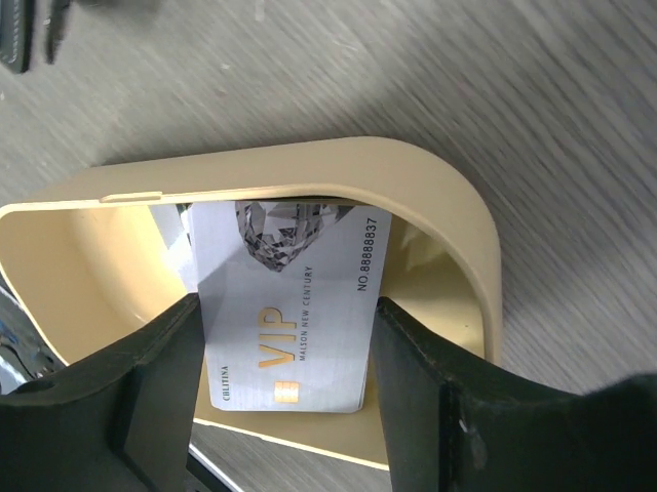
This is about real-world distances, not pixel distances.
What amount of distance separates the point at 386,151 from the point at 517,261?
53 mm

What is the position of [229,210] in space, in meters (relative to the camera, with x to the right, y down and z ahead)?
(-0.027, -0.009, 0.118)

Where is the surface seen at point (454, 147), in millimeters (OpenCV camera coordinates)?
(35, -28, 127)

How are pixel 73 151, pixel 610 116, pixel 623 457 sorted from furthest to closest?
1. pixel 73 151
2. pixel 610 116
3. pixel 623 457

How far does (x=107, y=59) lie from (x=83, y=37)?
11 mm

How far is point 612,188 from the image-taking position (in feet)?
0.390

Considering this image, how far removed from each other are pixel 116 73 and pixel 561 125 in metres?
0.143

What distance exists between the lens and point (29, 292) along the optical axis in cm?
18.3

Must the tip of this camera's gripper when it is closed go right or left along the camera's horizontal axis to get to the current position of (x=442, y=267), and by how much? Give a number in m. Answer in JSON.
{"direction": "right", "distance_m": 0.052}

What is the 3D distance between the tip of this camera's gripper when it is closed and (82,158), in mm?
114

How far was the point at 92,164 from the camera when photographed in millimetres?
184

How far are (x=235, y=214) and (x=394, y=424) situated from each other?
6.8 cm

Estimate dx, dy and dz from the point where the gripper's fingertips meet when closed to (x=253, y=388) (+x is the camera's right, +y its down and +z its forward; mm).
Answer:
(-12, 30, 5)

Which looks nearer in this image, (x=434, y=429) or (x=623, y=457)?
(x=623, y=457)

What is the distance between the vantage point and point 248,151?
146 mm

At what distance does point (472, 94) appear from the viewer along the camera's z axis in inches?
4.66

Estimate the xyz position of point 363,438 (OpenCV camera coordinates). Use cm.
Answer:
(1.3, 7.2, 16.5)

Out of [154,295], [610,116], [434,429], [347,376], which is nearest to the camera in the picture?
[434,429]

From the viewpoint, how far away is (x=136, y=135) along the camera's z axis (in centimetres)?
16.6

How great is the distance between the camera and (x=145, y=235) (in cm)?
19.4

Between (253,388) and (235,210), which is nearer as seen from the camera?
(235,210)

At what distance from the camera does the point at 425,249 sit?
0.490ft

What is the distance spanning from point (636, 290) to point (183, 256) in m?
0.164

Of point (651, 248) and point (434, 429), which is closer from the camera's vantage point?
point (434, 429)

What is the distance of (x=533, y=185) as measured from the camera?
0.411 feet

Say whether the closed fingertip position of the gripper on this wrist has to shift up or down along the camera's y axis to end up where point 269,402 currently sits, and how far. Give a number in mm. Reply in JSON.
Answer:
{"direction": "down", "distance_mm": 36}
